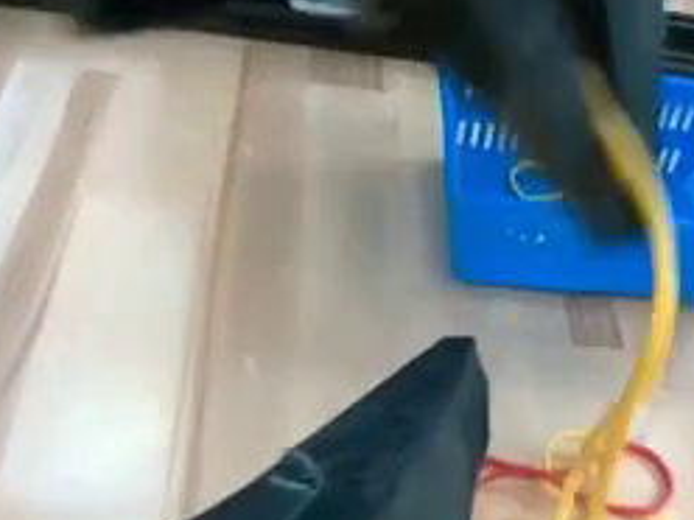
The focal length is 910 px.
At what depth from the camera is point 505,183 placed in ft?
1.44

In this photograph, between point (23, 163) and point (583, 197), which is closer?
point (583, 197)

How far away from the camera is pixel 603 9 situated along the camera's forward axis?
0.18 meters

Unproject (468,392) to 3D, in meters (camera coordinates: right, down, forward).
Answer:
(0.013, 0.014, 0.096)

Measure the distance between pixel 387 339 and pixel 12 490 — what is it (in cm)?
13.2

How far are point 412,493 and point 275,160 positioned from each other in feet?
1.19

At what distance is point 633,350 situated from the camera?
366mm

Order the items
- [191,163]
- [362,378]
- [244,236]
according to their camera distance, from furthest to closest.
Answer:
[191,163], [244,236], [362,378]

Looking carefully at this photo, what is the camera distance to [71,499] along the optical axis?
0.30m

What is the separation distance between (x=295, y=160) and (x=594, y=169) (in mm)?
267

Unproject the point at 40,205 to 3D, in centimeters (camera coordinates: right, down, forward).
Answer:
(-11.6, -2.2, 39.1)

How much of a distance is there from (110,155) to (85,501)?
0.552 ft

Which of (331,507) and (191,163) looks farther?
(191,163)

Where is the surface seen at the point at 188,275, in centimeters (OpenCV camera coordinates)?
(-5.8, 0.6, 37.3)

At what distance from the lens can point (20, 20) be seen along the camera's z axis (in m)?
0.48

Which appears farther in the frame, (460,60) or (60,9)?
(60,9)

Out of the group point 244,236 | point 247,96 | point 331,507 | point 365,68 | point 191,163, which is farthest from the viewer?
point 365,68

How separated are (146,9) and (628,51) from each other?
10.0 centimetres

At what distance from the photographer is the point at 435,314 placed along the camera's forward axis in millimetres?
371

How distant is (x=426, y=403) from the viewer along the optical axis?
8.6 centimetres

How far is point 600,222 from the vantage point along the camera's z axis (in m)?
0.18

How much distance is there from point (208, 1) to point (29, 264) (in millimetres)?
191

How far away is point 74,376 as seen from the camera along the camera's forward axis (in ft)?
1.09
